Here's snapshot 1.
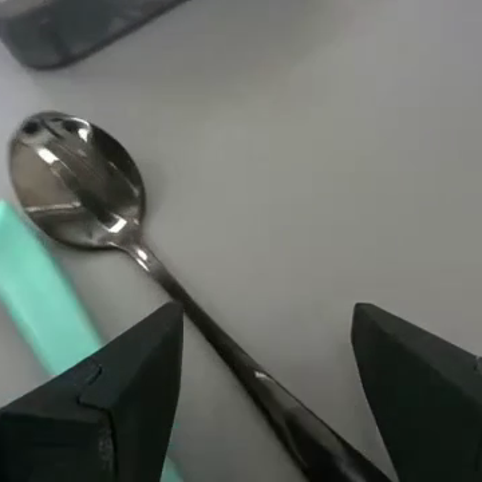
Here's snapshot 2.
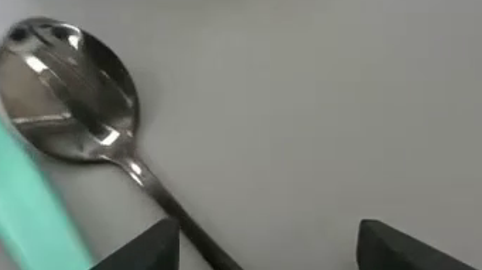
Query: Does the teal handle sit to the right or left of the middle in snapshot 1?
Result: left
